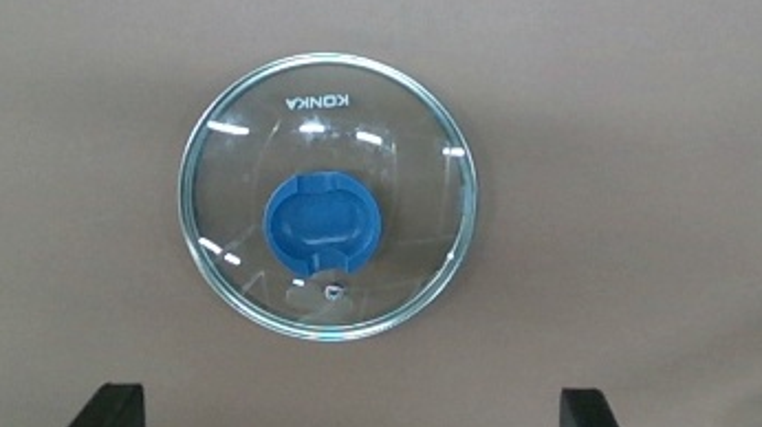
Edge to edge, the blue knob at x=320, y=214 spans 6.1 centimetres.
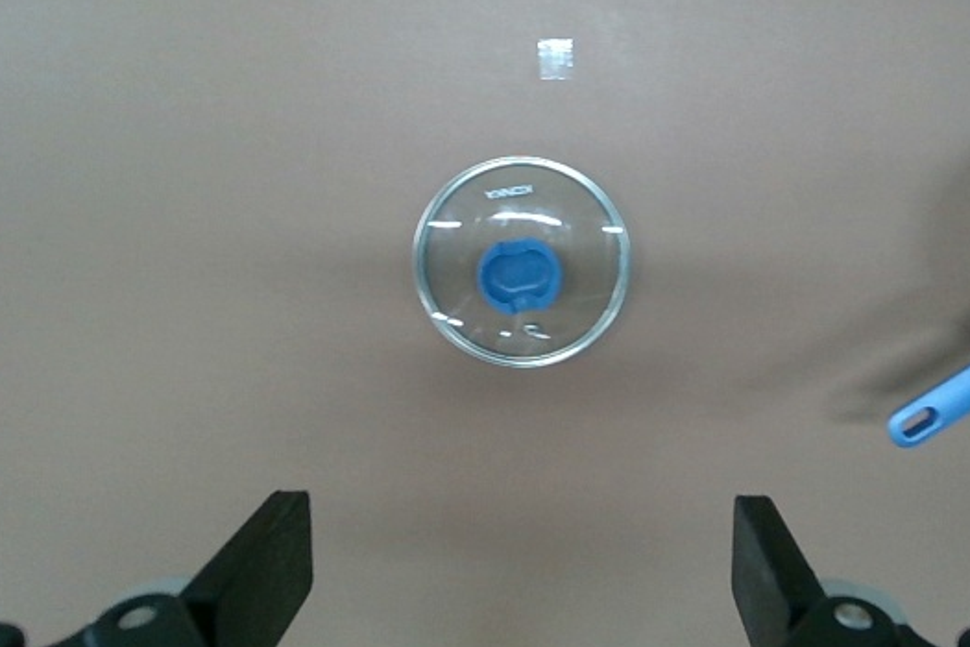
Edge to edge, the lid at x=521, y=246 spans 17.2 centimetres.
